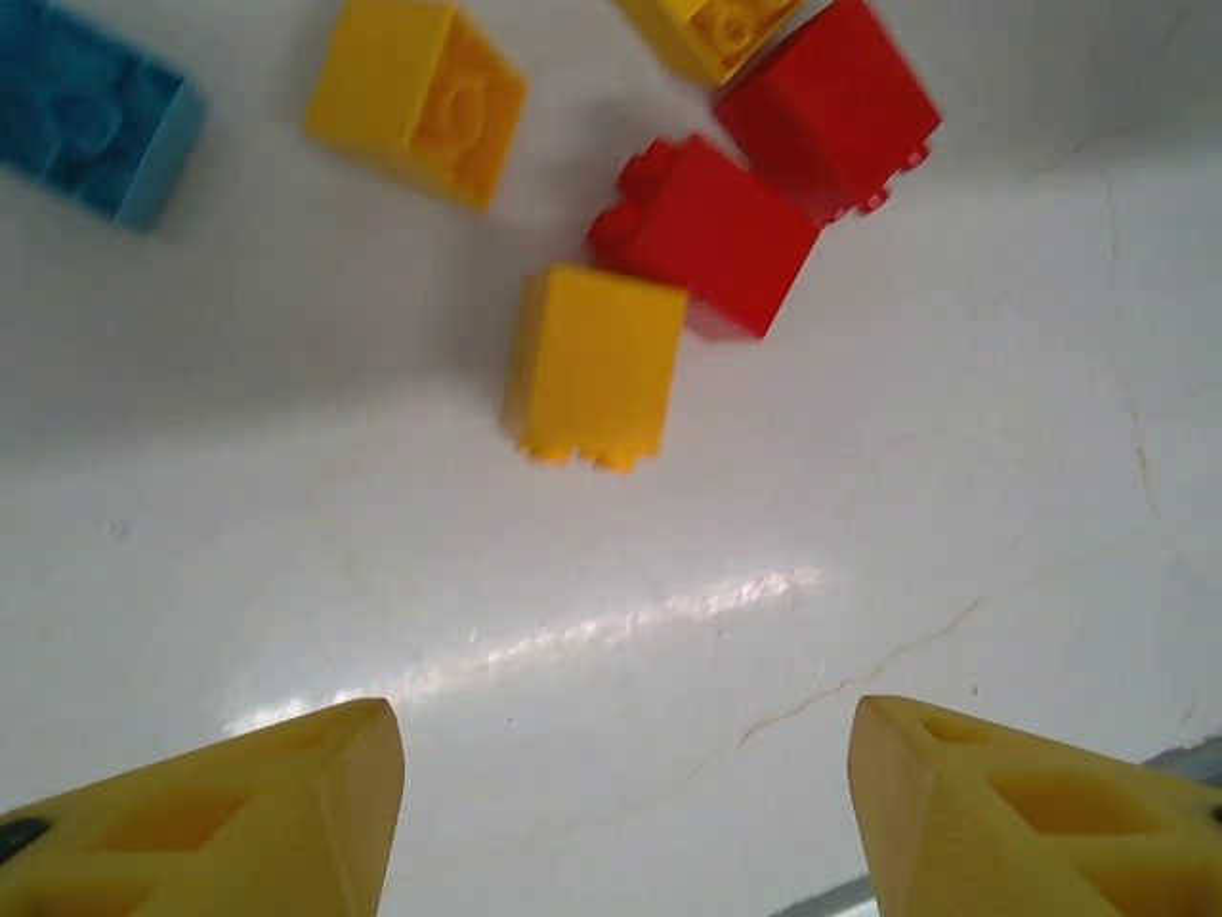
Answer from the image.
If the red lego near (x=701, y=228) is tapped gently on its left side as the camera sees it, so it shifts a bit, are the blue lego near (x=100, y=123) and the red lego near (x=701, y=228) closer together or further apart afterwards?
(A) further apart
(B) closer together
(A)
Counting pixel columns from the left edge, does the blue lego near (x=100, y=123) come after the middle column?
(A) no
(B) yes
(A)
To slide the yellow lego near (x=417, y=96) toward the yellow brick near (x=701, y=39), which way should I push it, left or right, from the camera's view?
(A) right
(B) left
(A)
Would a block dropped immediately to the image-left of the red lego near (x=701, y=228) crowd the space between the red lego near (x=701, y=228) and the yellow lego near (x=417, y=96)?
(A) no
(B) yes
(B)
